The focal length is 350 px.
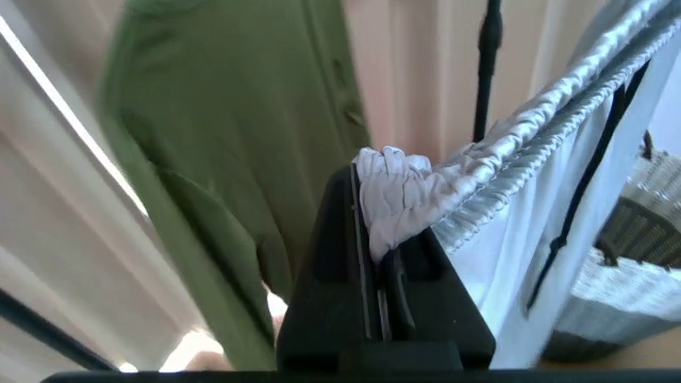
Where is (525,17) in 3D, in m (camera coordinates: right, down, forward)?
(0.399, -0.378, 0.734)

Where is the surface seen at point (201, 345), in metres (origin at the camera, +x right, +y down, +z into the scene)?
(-0.363, 0.401, 0.886)

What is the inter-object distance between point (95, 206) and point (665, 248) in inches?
42.88

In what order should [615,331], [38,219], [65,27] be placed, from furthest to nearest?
[615,331], [38,219], [65,27]

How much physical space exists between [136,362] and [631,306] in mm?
1063

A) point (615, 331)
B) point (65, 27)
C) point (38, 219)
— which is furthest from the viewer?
point (615, 331)

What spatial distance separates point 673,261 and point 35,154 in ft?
3.84

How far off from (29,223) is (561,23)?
112.9cm

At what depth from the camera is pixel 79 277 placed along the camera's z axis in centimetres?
62.2

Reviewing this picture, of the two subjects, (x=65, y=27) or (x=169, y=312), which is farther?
(x=169, y=312)

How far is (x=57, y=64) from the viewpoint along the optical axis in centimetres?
43.2

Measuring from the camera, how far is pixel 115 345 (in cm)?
74.7

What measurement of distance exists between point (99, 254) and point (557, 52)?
3.620 ft

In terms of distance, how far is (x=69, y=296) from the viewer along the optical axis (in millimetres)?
631

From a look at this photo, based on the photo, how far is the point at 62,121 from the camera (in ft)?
1.53

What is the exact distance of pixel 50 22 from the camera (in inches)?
16.06

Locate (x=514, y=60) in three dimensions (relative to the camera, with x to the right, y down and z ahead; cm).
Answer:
(40.5, -30.8, 79.2)

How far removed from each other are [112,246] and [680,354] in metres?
1.20

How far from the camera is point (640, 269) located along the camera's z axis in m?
0.54

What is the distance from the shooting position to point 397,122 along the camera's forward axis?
2.462 feet

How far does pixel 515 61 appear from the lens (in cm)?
79.6

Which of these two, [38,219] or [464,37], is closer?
[38,219]

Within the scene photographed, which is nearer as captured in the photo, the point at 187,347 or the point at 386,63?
the point at 386,63
